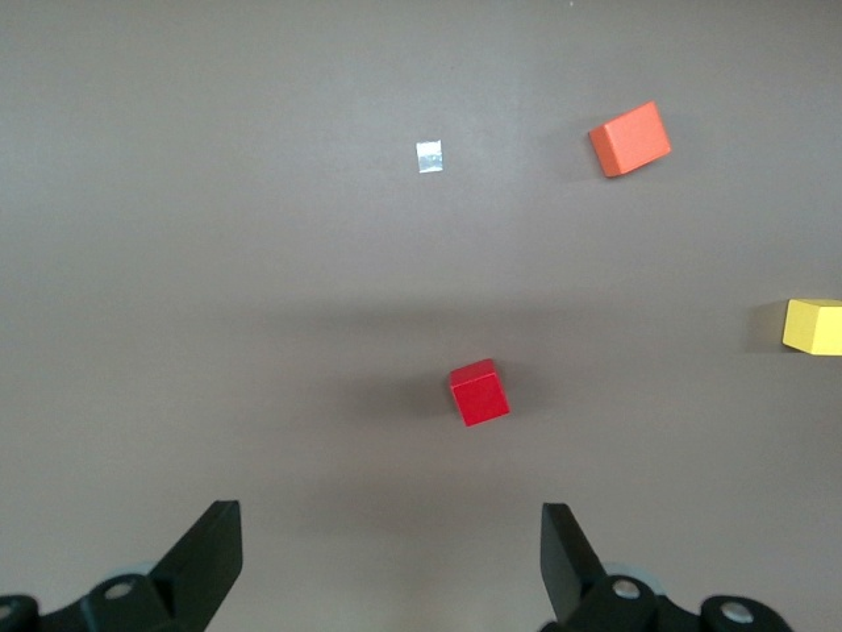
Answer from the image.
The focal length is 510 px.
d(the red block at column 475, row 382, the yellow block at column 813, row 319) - 34 centimeters
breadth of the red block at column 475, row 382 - 5 centimeters
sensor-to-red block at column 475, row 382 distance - 52 centimeters
